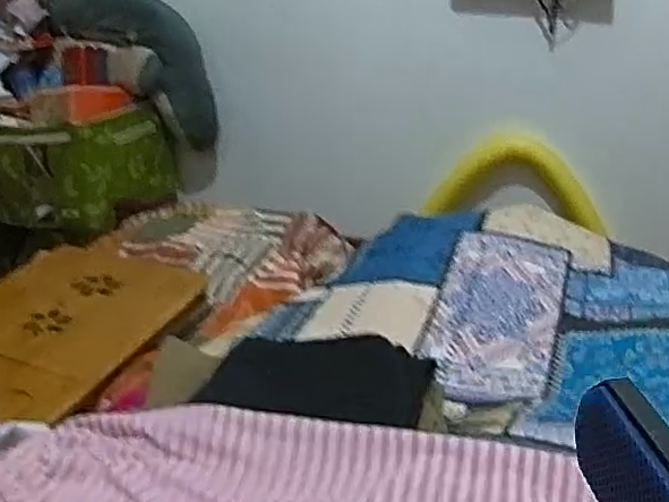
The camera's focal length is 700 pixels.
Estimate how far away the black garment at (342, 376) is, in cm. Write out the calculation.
Real size ≈ 22.1 cm
Opposite edges: (222, 363), (429, 386)
Apparent size = √((429 - 222)² + (386 - 363)²) = 208 px
Depth = focal length × real size / apparent size = 700 × 22.1 / 208 = 74.4 cm
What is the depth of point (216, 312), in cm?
119.1
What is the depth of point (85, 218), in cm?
182.1
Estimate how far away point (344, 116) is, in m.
1.913
